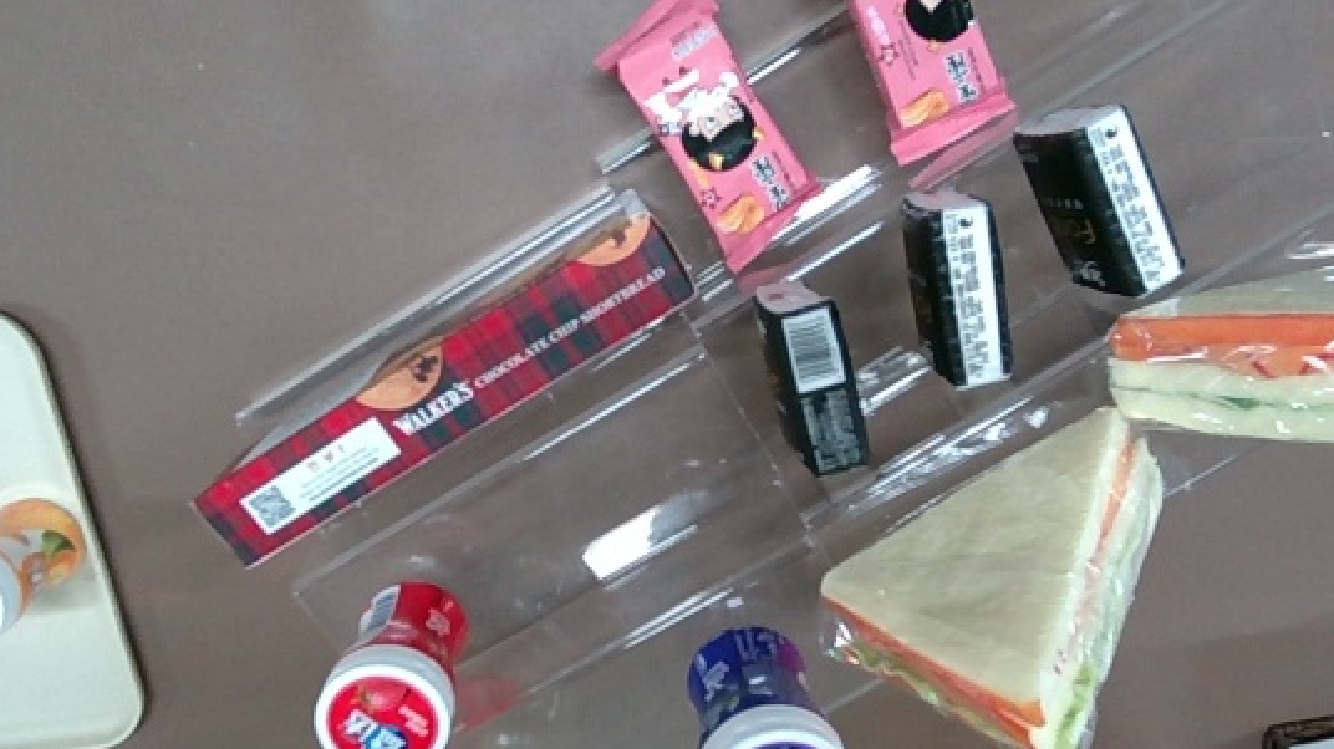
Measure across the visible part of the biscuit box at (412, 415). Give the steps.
Real size: about 23.6 cm
Edge pixels: (227, 543), (668, 240)
Size in pixels = sqrt((668 - 227)^2 + (543 - 240)^2) = 535 px
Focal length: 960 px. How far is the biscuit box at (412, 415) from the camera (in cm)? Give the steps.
Distance from the camera = focal length * real size / size in pixels = 960 * 23.6 / 535 = 42.3 cm
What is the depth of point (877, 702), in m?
0.595
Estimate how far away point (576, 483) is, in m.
0.528
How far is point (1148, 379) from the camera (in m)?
0.366
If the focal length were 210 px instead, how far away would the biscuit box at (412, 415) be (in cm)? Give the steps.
Distance from the camera = focal length * real size / size in pixels = 210 * 23.6 / 535 = 9.3 cm
